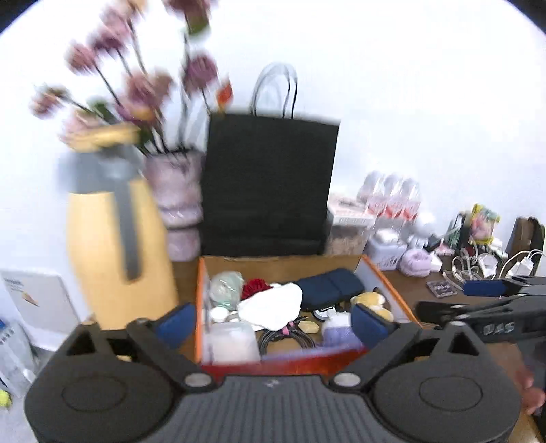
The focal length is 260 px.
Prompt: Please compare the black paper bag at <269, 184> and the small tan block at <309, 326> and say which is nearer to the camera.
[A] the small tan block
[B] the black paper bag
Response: A

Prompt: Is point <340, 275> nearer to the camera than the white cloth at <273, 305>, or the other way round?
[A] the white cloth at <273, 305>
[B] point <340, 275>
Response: A

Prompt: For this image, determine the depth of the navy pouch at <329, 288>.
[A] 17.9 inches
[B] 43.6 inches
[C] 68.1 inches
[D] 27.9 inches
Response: A

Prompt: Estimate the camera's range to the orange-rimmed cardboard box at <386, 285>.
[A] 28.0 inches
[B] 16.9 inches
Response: B

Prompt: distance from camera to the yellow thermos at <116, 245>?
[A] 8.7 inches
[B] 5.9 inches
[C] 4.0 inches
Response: A

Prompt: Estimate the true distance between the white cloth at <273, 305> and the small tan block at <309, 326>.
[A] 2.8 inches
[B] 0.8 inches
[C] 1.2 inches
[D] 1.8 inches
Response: A

